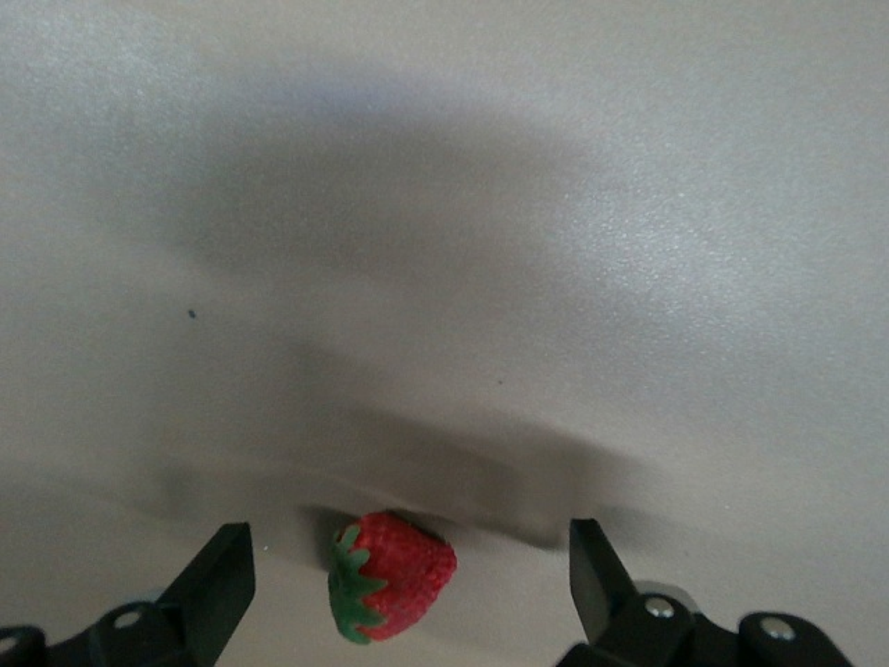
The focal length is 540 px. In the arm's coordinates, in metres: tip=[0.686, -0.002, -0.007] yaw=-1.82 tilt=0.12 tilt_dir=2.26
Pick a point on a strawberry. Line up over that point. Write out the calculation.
Strawberry: at (391, 573)
Spot straight below the gripper: (412, 531)
Error right in the picture ~ -0.002 m
Error up in the picture ~ 0.006 m, ignoring height (the point only appears below the landing spot because of the viewpoint)
Picture right, in the arm's axes = (cos(yaw), sin(yaw)) = (cos(-1.82), sin(-1.82)) = (-0.247, -0.969)
Picture up, in the arm's axes = (-sin(yaw), cos(yaw)) = (0.969, -0.247)
Move = error right * picture right + error up * picture up = -0.002 * (-0.247, -0.969) + 0.006 * (0.969, -0.247) = (0.006, 0.000) m
New position = tip + move = (0.686, -0.002) + (0.006, 0.000) = (0.692, -0.002) m
Length of the move = sqrt(0.006**2 + 0.000**2) = 0.006 m
Lined up before moving (within 0.02 m)? 0.006 < 0.02, so yes
